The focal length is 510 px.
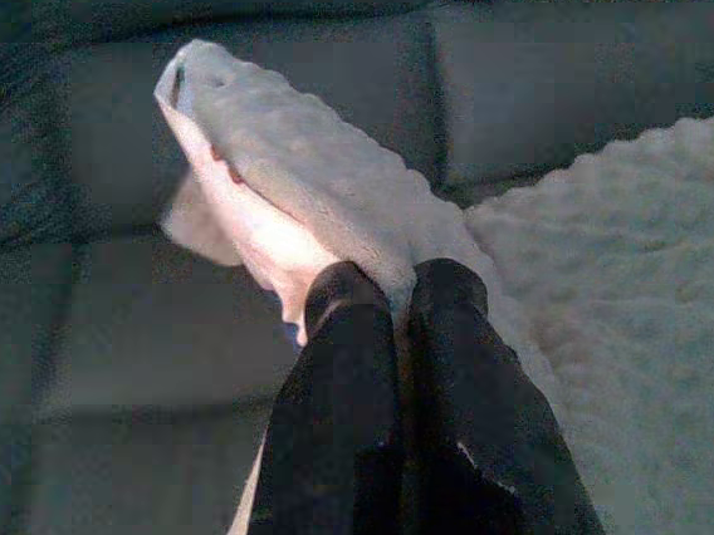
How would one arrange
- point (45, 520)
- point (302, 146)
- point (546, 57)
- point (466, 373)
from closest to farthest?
1. point (466, 373)
2. point (302, 146)
3. point (45, 520)
4. point (546, 57)

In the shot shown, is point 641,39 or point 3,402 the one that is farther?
point 641,39

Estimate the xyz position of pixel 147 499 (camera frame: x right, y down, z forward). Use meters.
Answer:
(-0.157, 0.174, 0.381)

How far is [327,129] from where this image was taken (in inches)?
5.53

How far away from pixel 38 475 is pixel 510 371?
0.45 m

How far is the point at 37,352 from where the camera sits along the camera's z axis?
0.49 meters

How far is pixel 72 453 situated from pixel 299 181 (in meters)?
0.40

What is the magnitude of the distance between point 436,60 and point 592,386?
0.72 m

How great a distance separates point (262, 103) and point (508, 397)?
4.50 inches

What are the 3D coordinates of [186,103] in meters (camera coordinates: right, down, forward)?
(-0.051, -0.049, 0.151)

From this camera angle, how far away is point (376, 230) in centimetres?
9.9

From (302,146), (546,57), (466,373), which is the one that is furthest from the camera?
(546,57)

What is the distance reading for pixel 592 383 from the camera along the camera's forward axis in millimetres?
109

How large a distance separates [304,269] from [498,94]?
752mm

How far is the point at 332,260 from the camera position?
9.8 centimetres

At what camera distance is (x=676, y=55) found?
0.83 m

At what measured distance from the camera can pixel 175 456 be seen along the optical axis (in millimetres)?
408

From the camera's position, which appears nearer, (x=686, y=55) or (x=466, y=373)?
(x=466, y=373)

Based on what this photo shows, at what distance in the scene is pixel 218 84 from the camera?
0.16 m

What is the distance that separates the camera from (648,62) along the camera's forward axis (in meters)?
0.82

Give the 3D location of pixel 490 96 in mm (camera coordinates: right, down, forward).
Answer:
(203, -260, 768)

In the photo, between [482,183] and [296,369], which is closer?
[296,369]
